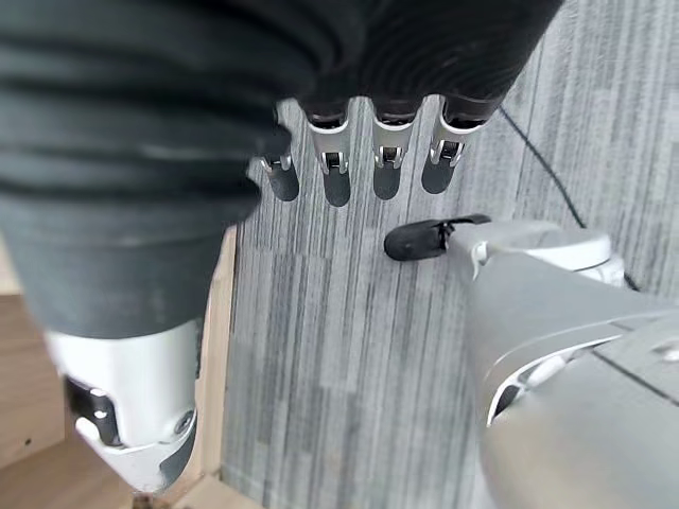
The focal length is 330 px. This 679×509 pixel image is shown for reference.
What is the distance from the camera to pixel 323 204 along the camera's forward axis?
63.8cm

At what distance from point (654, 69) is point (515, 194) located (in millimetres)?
265

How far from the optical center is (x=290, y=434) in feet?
2.307

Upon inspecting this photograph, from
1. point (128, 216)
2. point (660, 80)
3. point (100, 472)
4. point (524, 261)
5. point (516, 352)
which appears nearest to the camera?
point (128, 216)

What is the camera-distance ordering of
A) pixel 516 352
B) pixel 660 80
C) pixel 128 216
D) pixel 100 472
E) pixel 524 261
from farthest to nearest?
pixel 100 472 > pixel 660 80 > pixel 524 261 > pixel 516 352 > pixel 128 216

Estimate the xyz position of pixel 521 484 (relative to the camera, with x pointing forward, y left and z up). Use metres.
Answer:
(0.112, -0.067, -0.072)

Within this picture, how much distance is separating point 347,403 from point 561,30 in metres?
0.734

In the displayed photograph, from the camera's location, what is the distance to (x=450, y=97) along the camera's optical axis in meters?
0.093

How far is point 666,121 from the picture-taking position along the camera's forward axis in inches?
19.60

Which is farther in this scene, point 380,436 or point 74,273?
point 380,436

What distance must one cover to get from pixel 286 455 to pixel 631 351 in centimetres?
71.8

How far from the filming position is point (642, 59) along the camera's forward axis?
1.630ft

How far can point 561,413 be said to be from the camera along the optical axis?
0.115m

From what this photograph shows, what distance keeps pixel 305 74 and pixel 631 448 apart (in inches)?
5.12

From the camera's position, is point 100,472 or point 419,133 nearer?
point 419,133

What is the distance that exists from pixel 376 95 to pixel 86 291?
81 millimetres

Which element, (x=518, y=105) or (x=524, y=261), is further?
(x=518, y=105)

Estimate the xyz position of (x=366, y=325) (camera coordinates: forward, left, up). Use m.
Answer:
(0.641, -0.085, -0.107)

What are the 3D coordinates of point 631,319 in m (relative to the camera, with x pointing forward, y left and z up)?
(0.133, -0.124, -0.020)

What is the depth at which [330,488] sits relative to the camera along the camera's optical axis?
0.692m

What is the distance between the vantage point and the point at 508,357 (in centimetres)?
14.2

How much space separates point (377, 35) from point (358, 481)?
0.777 m

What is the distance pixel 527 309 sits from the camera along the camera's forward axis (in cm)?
16.8
